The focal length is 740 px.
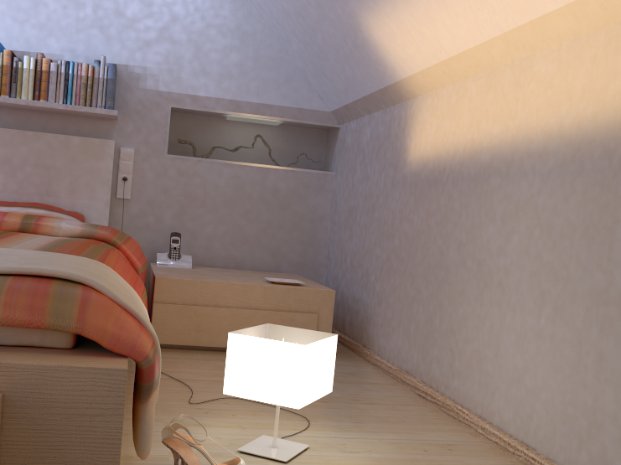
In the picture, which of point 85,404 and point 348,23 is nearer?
point 85,404

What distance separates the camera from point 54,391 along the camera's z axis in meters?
1.27

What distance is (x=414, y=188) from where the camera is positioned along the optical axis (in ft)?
10.7

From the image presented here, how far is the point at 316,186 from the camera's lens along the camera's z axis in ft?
14.7

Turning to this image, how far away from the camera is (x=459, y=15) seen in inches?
103

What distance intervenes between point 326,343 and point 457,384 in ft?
2.74

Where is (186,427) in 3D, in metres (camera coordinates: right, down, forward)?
(-0.31, 0.48, 1.81)

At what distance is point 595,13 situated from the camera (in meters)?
2.05

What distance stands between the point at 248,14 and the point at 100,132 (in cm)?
110

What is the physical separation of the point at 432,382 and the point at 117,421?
5.93 ft

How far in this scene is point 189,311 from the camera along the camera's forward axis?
339cm

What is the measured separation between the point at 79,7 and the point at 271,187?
1.48 m

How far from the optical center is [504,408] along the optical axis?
2349mm

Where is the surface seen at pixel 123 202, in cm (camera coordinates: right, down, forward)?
(-106, -17, 416)

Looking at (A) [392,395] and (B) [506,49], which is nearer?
(B) [506,49]

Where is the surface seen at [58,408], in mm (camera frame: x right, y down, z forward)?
(-443, 309, 1275)

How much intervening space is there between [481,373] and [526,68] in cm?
101

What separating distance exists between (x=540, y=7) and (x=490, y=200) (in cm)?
66

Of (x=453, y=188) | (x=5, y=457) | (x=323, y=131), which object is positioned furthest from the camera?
(x=323, y=131)

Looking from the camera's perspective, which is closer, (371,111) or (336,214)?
(371,111)

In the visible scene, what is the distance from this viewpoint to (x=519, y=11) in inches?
91.2

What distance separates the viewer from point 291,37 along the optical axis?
4.19 meters

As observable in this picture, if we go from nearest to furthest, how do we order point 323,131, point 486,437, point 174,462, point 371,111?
point 174,462
point 486,437
point 371,111
point 323,131
